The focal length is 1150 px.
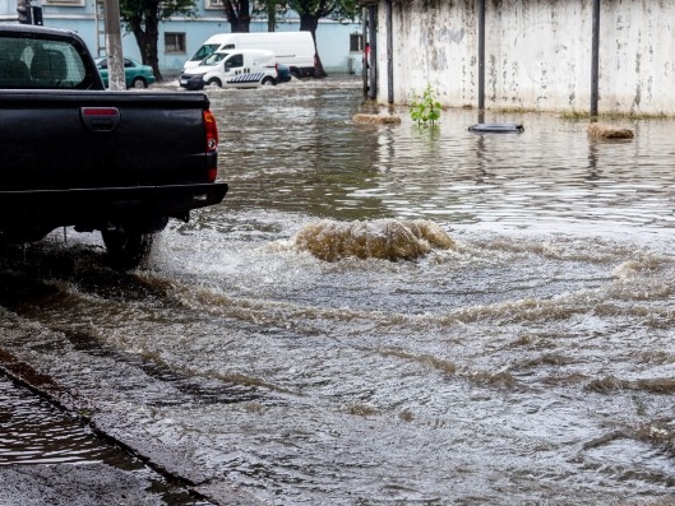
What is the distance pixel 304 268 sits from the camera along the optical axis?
8.39 meters

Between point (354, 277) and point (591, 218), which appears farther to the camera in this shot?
point (591, 218)

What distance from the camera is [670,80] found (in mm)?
24212

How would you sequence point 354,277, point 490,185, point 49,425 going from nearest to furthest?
point 49,425, point 354,277, point 490,185

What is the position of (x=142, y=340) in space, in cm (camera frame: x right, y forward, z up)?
(-106, 630, -48)

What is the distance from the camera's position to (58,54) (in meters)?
9.43

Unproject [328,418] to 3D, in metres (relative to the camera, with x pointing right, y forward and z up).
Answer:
(-0.04, 4.88, -0.70)

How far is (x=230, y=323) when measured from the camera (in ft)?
21.9

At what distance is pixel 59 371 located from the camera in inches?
224

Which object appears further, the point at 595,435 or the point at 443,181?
the point at 443,181

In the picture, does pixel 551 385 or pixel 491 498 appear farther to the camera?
pixel 551 385

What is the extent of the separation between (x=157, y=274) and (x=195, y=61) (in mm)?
41916

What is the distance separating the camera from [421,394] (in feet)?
17.1

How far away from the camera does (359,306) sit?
7.15 m

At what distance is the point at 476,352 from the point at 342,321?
3.46 feet

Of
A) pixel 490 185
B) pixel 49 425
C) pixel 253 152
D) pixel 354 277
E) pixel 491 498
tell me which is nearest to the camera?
pixel 491 498

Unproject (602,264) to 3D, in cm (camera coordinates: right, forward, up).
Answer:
(191, 817, -8)

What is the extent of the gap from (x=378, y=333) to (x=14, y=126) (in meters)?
2.69

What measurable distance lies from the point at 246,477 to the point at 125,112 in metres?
3.99

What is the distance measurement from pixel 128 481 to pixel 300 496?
621 mm

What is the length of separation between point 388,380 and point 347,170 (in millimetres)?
9803

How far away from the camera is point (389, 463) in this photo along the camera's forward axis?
4.31 m

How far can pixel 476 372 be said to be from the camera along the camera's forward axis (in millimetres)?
5507
